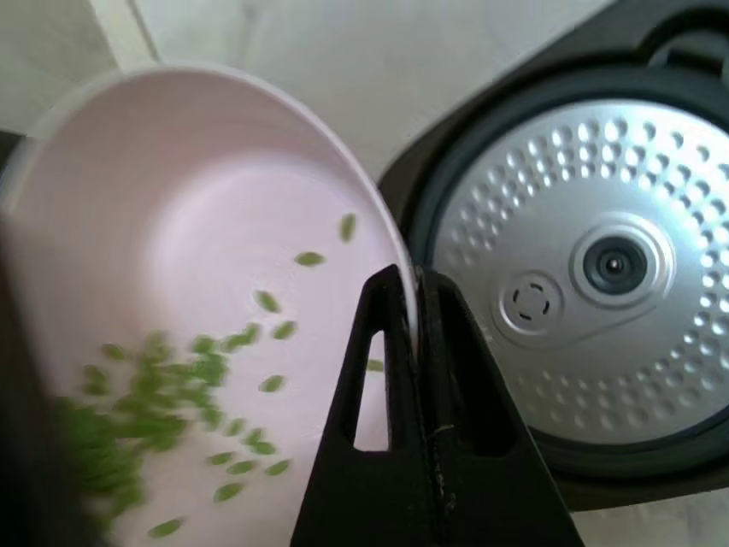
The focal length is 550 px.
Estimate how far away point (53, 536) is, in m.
0.127
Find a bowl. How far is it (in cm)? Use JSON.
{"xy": [194, 225], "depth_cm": 17.7}
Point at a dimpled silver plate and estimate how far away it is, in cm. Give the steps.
Location: (626, 364)
Edge pixels: (539, 116), (717, 413)
Size in the image = √((717 − 539)² + (413 − 116)²) = 346 px
Physical size ≈ 19.6 cm
Distance from the camera = focal length × physical size ÷ size in the image = 550 × 19.6 ÷ 346 = 31.2 cm
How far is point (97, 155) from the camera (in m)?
0.155
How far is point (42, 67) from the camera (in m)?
0.447
